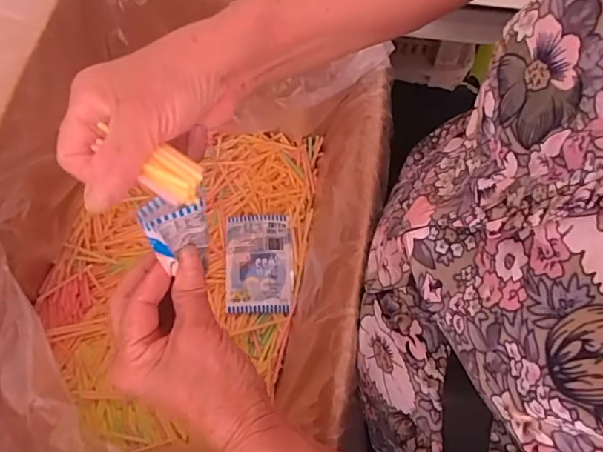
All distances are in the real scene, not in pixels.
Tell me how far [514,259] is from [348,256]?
0.163 m

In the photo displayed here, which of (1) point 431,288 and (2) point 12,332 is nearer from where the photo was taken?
(1) point 431,288

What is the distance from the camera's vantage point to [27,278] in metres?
0.507

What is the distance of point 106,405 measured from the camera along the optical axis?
477 millimetres

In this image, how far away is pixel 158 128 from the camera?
0.266m

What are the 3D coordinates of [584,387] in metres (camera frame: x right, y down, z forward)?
(0.095, 0.054, 0.168)

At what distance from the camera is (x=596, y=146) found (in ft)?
0.595

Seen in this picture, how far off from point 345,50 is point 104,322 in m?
0.361

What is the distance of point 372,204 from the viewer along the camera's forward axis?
1.237 feet

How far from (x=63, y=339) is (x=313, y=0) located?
0.398 meters

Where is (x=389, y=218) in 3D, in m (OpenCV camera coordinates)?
(0.062, -0.005, 0.348)

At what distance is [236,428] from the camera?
10.92 inches

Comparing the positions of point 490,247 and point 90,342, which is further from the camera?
point 90,342

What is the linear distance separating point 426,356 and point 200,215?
15.5 centimetres

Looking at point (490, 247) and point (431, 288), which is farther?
point (431, 288)

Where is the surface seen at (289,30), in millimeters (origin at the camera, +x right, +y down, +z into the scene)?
(-7, -114, 291)

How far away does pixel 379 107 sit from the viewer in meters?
0.411

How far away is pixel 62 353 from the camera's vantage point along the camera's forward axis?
492 millimetres

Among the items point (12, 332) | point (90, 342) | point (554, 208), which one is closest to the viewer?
point (554, 208)

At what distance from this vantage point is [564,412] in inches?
6.70

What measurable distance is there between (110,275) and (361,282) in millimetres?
293

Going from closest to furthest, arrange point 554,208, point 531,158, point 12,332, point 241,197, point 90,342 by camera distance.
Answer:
1. point 554,208
2. point 531,158
3. point 12,332
4. point 90,342
5. point 241,197

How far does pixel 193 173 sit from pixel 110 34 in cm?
25.2
